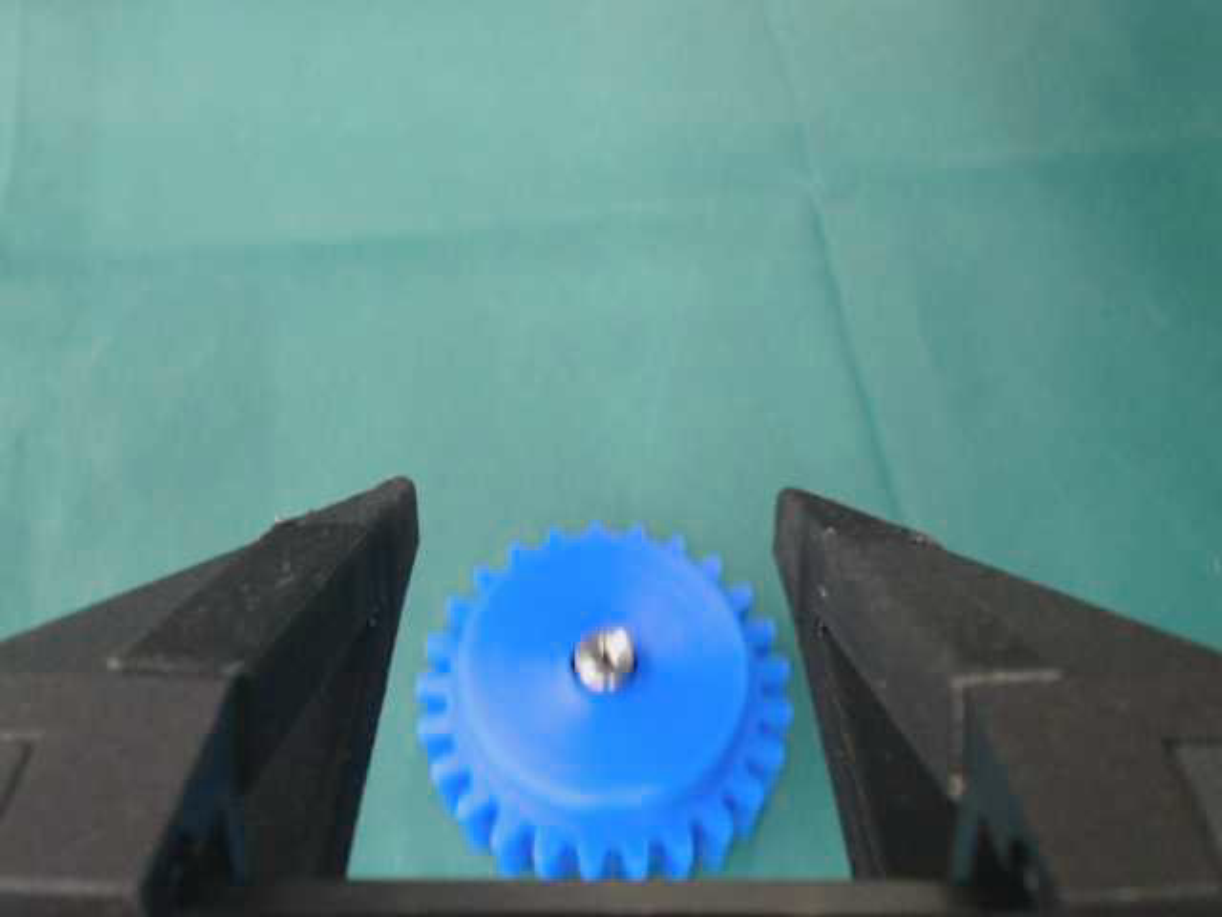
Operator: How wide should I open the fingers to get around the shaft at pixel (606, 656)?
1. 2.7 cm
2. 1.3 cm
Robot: 2
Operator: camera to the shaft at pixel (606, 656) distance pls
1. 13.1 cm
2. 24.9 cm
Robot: 2
